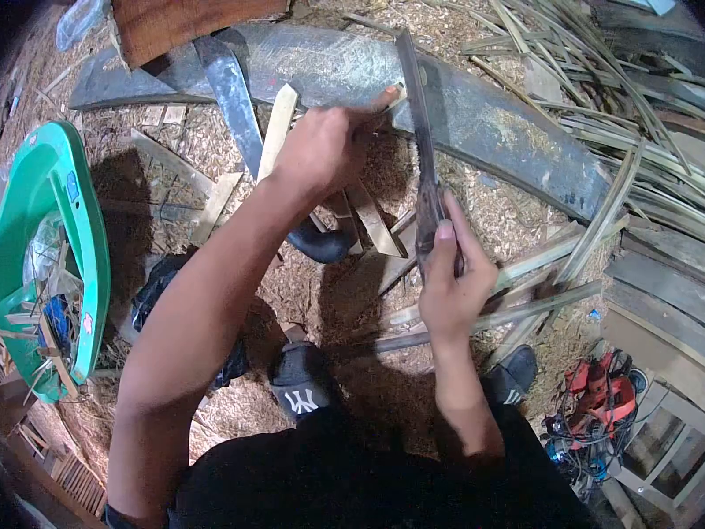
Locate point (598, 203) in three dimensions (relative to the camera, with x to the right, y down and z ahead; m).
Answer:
(0.415, -0.110, 0.307)

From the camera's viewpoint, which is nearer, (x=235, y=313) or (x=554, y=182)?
(x=235, y=313)

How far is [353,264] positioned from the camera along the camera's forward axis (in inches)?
15.31

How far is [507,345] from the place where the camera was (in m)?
0.423

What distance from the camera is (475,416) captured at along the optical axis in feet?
0.863

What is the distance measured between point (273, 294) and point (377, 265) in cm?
16.4

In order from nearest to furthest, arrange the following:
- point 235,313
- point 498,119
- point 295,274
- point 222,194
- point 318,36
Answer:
point 235,313 → point 318,36 → point 498,119 → point 222,194 → point 295,274

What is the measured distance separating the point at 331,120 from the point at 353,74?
0.096 metres

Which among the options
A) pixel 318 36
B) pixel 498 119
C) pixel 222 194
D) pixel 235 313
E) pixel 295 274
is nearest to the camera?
pixel 235 313

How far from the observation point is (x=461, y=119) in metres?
0.277

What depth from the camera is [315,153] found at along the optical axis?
0.232 metres

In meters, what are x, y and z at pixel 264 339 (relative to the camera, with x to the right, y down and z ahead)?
(-0.150, 0.125, 0.427)

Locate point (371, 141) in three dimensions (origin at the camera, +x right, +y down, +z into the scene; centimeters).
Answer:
(2.4, -16.1, 32.7)

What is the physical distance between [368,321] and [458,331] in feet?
0.649

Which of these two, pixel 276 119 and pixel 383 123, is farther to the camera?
pixel 383 123

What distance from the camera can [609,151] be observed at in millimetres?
312

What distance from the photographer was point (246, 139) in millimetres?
283

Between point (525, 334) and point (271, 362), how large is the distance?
1.539 ft

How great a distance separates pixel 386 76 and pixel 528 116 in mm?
204

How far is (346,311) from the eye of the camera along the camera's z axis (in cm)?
42.1

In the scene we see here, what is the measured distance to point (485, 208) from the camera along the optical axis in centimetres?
36.7

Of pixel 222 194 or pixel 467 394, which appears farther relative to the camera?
pixel 222 194

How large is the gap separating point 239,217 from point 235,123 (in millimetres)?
143
